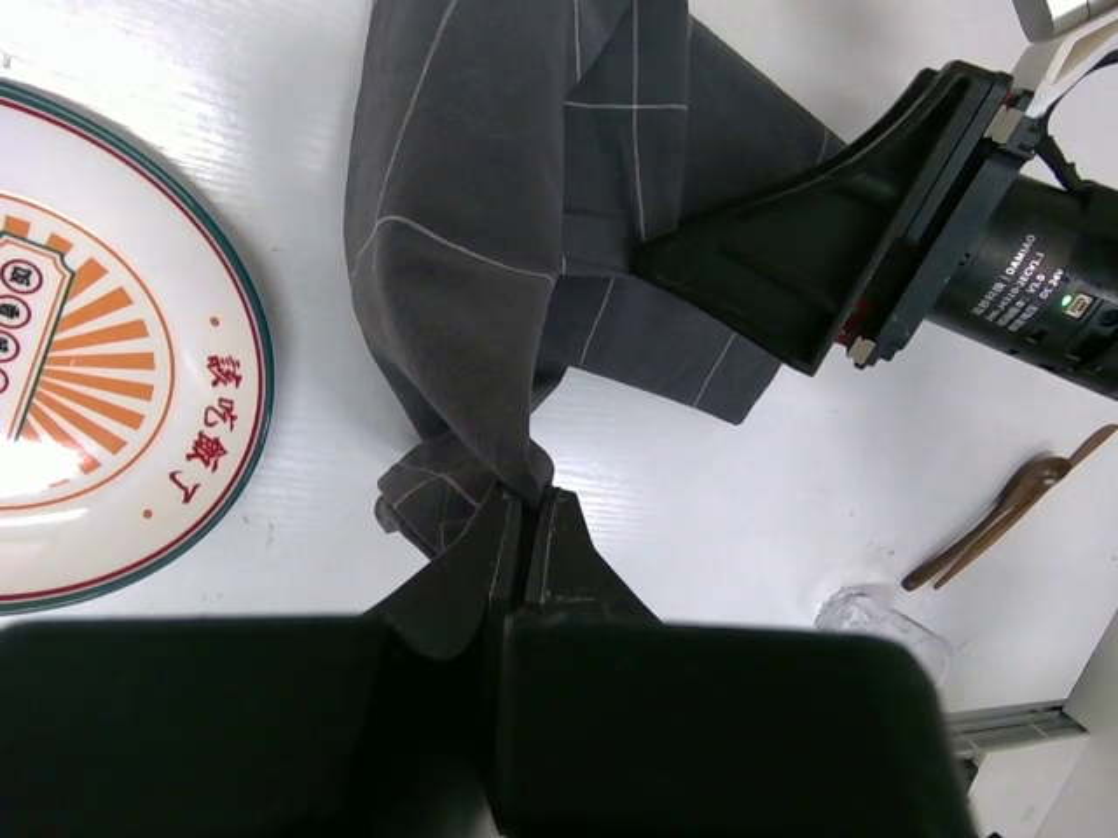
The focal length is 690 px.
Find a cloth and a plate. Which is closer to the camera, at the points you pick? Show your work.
Cloth: pixel (479, 234), depth ≈ 20.9 cm
Plate: pixel (137, 350), depth ≈ 27.1 cm
Depths: 20.9 < 27.1
Answer: cloth
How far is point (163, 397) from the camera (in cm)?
28.1
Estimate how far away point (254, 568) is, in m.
0.33
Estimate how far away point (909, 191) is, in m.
0.21
